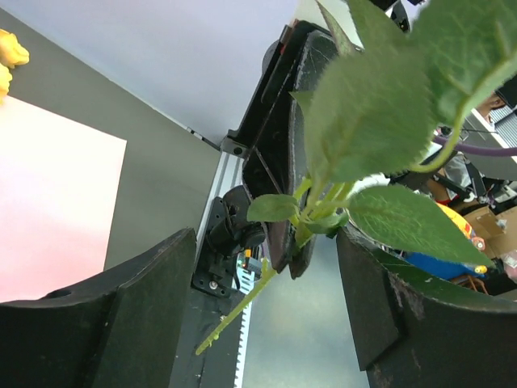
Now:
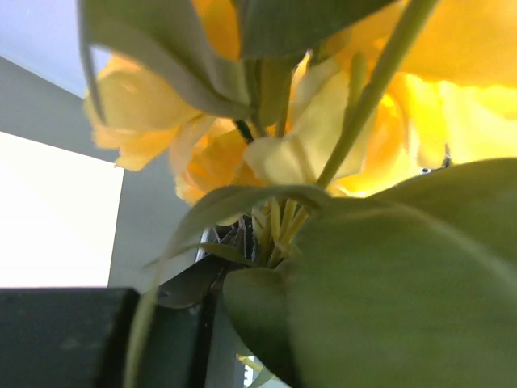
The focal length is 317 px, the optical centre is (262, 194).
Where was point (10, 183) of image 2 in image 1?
[4, 149]
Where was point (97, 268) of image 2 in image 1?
[93, 248]
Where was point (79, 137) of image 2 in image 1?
[79, 106]
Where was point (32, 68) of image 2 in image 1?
[31, 23]
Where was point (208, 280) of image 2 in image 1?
on the gripper
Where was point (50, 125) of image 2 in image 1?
[49, 89]
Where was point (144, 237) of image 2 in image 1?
[143, 217]
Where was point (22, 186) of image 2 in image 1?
[16, 153]
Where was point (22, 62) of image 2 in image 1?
[19, 16]
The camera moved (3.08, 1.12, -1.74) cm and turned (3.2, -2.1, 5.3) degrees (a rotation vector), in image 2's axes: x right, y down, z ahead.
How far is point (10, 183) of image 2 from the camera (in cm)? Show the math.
Same point in image 1: (4, 149)
Lens distortion: small
Without the rotation = (4, 149) rotated by (-3.2, 2.1, -5.3) degrees = (22, 191)
Parallax in x = 22 - 10 = 12 px
Pixels from centre = 22 - 262 = -240 px
Depth = (focal length * move right - pixels from centre * move ahead) / parallax = (317 * 3.08 - (-240) * (-1.74)) / 12 = (976.36 - 417.6) / 12 = 558.76 / 12 = 46.6 cm
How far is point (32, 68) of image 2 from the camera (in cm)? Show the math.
Same point in image 1: (31, 23)
Lens distortion: small
Without the rotation = (31, 23) rotated by (-3.2, 2.1, -5.3) degrees = (41, 69)
Parallax in x = 41 - 32 = 9 px, too small to triangulate
Depth by eye ~ 63.0 cm
